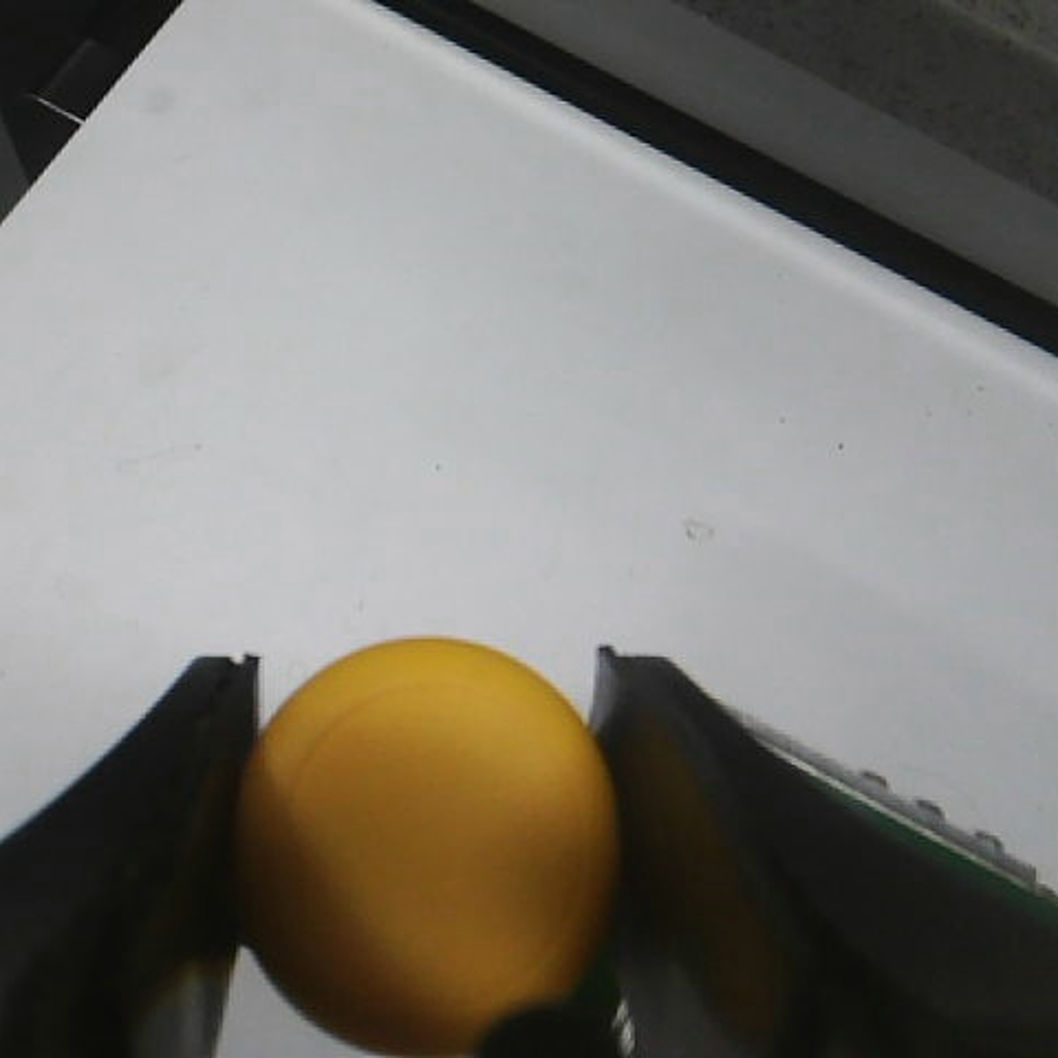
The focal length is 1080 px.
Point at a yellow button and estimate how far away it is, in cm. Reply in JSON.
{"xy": [428, 832], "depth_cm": 10.1}
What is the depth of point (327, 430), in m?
0.324
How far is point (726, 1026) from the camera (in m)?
0.083
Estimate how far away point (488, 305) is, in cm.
34.2
